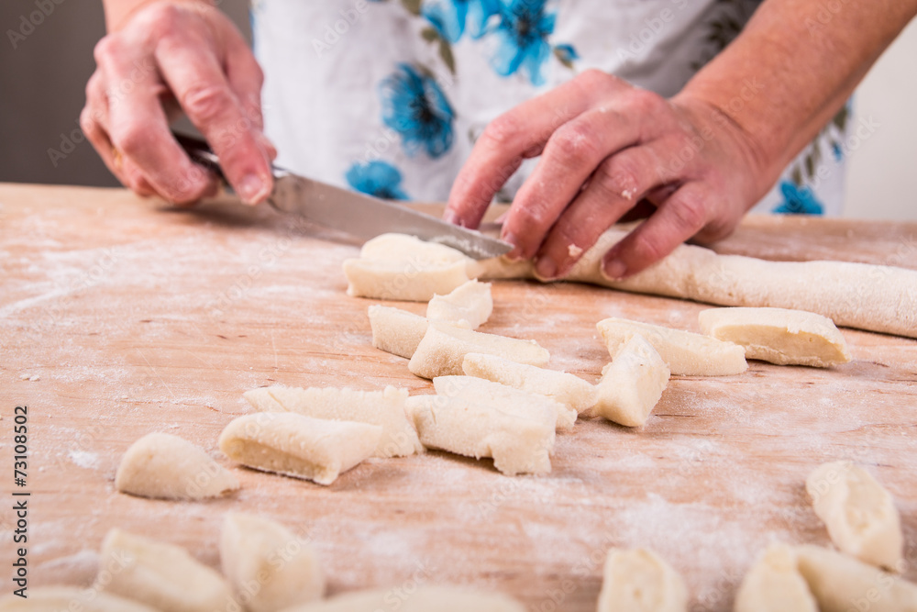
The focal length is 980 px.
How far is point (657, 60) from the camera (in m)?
0.56
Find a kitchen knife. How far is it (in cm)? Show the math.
Location: (354, 209)
Opposite edges: (175, 138), (508, 250)
Span in pixels = sqrt((508 - 175)^2 + (250 - 138)^2) = 351 px
Physical span: about 17.7 cm
Distance = focal length * physical span / span in pixels = 980 * 17.7 / 351 = 49.4 cm
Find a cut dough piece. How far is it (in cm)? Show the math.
Location: (349, 411)
Opposite edges: (248, 391), (415, 431)
Span in pixels = sqrt((415 - 248)^2 + (431 - 391)^2) = 172 px
Physical span: about 5.5 cm
Distance = focal length * physical span / span in pixels = 980 * 5.5 / 172 = 31.3 cm
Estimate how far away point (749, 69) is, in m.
0.49
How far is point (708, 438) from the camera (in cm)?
31.9
